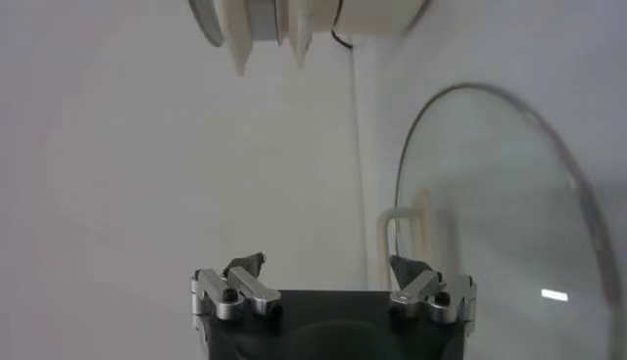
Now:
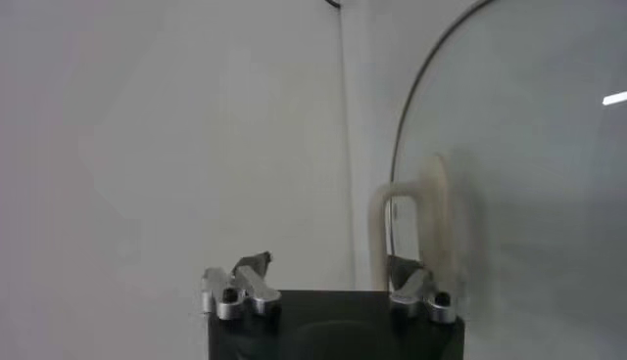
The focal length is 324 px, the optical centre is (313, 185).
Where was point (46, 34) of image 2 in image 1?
[109, 77]
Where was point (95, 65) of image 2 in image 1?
[147, 101]
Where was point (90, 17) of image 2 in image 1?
[144, 61]
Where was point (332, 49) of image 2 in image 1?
[346, 84]
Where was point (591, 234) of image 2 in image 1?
[513, 242]
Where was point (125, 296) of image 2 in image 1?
[171, 296]
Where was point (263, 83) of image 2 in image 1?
[287, 114]
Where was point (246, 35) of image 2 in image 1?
[272, 73]
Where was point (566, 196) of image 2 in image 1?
[501, 218]
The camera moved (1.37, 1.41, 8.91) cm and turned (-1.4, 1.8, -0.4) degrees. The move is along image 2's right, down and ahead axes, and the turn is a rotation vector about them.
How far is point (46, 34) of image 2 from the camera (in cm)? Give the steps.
Match in image 1: (109, 77)
Lens distortion: small
Without the rotation = (109, 77) rotated by (1.4, -1.8, 0.4) degrees = (93, 64)
Parallax in x = 93 − 46 = 47 px
Pixels from centre = 93 − 313 = -220 px
Depth = (focal length × move right − pixels from centre × move ahead) ÷ parallax = (324 × 1.37 − (-220) × 8.91) ÷ 47 = (443.88 − (-1960.2)) ÷ 47 = 2404.08 ÷ 47 = 51.2 cm
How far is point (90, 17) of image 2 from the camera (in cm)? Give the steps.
Match in image 1: (144, 61)
Lens distortion: small
Without the rotation = (144, 61) rotated by (1.4, -1.8, 0.4) degrees = (130, 48)
Parallax in x = 130 − 90 = 40 px
Pixels from centre = 130 − 313 = -183 px
Depth = (focal length × move right − pixels from centre × move ahead) ÷ parallax = (324 × 1.37 − (-183) × 8.91) ÷ 40 = (443.88 − (-1630.53)) ÷ 40 = 2074.41 ÷ 40 = 51.9 cm
